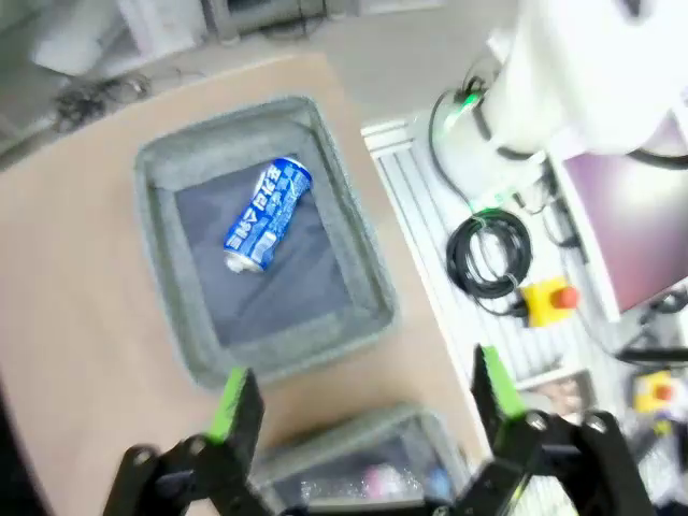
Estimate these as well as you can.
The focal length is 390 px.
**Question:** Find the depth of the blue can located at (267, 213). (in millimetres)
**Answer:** About 417 mm from the camera.

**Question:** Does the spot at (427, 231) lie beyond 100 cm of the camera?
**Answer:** Nope

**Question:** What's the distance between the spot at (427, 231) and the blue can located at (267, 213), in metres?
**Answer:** 0.309 m or so.

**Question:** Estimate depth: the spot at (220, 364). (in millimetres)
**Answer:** I'd estimate 409 mm.

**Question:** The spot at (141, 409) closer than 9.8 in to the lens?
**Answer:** Nope

